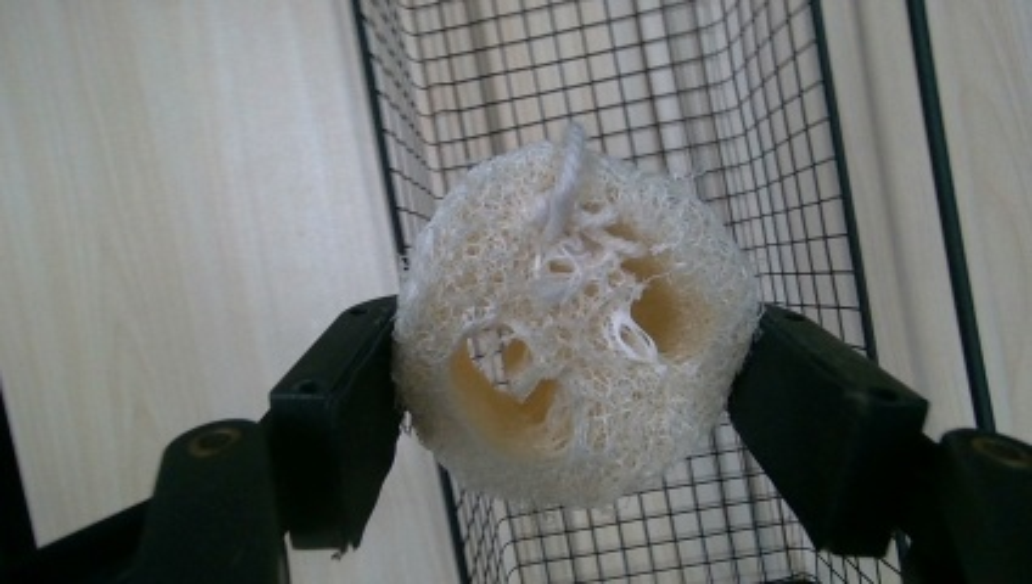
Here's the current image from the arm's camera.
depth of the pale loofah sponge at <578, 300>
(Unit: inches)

2.9 inches.

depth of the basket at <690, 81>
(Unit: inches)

9.6 inches.

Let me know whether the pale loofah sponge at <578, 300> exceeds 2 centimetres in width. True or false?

True.

